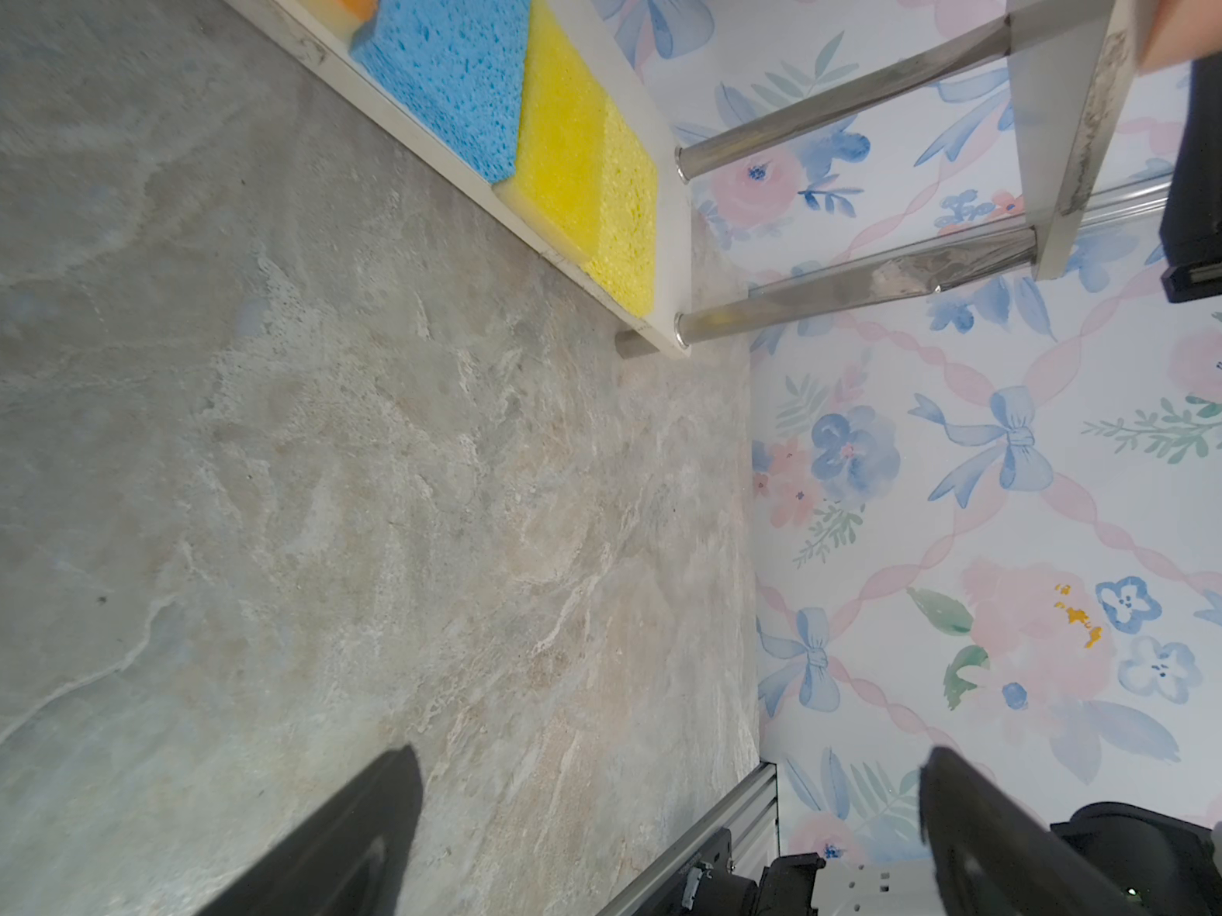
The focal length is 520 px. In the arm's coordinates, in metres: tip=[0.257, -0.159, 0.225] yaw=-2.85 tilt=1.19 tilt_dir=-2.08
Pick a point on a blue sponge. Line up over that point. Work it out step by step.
Blue sponge: at (440, 50)
Where the gripper would land: (152, 696)
Offset right in the image ≈ 0.025 m
Offset up in the image ≈ 0.258 m
Image right, in the arm's axes = (cos(yaw), sin(yaw)) = (cos(-2.85), sin(-2.85)) = (-0.958, -0.287)
Image up, in the arm's axes = (-sin(yaw), cos(yaw)) = (0.287, -0.958)
Move = offset right * image right + offset up * image up = 0.025 * (-0.958, -0.287) + 0.258 * (0.287, -0.958) = (0.050, -0.254) m
Goal = tip + move = (0.257, -0.159) + (0.050, -0.254) = (0.307, -0.413) m
Distance to move = sqrt(0.050^2 + (-0.254)^2) = 0.259 m
Lined up to begin with (within 0.02 m)? 0.259 >= 0.02, so no
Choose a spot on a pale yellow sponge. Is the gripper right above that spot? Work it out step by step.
Pale yellow sponge: at (621, 266)
Where the gripper would land: (152, 696)
Offset right in the image ≈ 0.175 m
Offset up in the image ≈ 0.244 m
Image right, in the arm's axes = (cos(yaw), sin(yaw)) = (cos(-2.85), sin(-2.85)) = (-0.958, -0.287)
Image up, in the arm's axes = (-sin(yaw), cos(yaw)) = (0.287, -0.958)
Move = offset right * image right + offset up * image up = 0.175 * (-0.958, -0.287) + 0.244 * (0.287, -0.958) = (-0.098, -0.284) m
Goal = tip + move = (0.257, -0.159) + (-0.098, -0.284) = (0.159, -0.443) m
Distance to move = sqrt((-0.098)^2 + (-0.284)^2) = 0.300 m
Lined up (within 0.02 m)? 0.300 >= 0.02, so no
